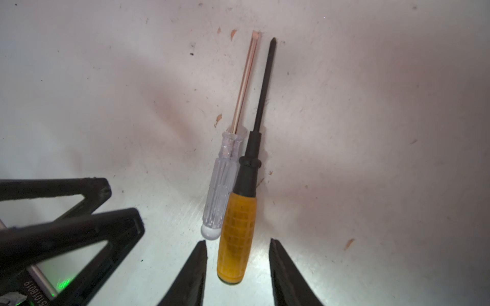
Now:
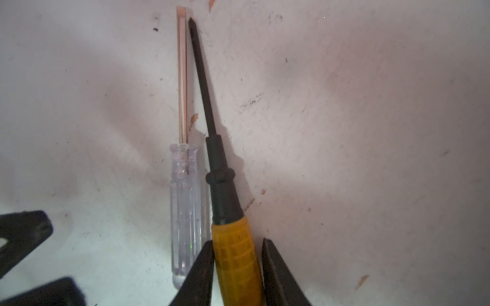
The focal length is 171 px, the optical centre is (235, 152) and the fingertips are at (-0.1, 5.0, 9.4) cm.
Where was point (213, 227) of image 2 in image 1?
[232, 194]
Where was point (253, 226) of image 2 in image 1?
[262, 199]
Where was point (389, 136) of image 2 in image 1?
[368, 129]
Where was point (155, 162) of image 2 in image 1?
[189, 151]
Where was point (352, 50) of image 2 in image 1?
[338, 64]
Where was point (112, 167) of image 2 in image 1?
[157, 155]
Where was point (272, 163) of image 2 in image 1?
[277, 150]
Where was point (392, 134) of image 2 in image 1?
[370, 127]
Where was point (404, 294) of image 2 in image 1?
[383, 255]
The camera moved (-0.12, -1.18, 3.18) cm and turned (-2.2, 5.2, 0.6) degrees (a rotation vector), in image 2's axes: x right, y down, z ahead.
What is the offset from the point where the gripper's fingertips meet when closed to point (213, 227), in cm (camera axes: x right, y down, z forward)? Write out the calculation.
Same point in image 1: (232, 194)
Lens distortion: small
Corrected for the turn = (232, 194) rotated by (2.2, -5.2, -0.6) degrees = (217, 187)
Parallax in y = 187 - 227 = -40 px
Pixels from centre = 187 - 152 = 35 px
Depth = (focal length * move down - pixels from centre * move ahead) / parallax = (171 * (-1.18) - 35 * 3.18) / (-40) = (-201.78 - 111.3) / (-40) = -313.08 / (-40) = 7.8 cm
Right of the camera ≈ -1.0 cm
Down from the camera ≈ 3.2 cm
Offset = (right, down, depth) - fingertips = (-1.0, 3.2, 7.8) - (-0.1, 5.0, 9.4) = (-0.9, -1.8, -1.6) cm
Is that point where the fingertips would close? no
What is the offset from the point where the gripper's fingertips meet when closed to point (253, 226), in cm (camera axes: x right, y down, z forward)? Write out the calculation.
Same point in image 1: (262, 199)
Lens distortion: small
Corrected for the turn = (262, 199) rotated by (2.2, -5.2, -0.6) degrees = (247, 191)
Parallax in y = 191 - 226 = -35 px
Pixels from centre = 191 - 152 = 39 px
Depth = (focal length * move down - pixels from centre * move ahead) / parallax = (171 * (-1.18) - 39 * 3.18) / (-35) = (-201.78 - 124.02) / (-35) = -325.8 / (-35) = 9.3 cm
Right of the camera ≈ 1.0 cm
Down from the camera ≈ 3.8 cm
Offset = (right, down, depth) - fingertips = (1.0, 3.8, 9.3) - (-0.1, 5.0, 9.4) = (1.1, -1.2, -0.1) cm
Is that point where the fingertips would close? maybe
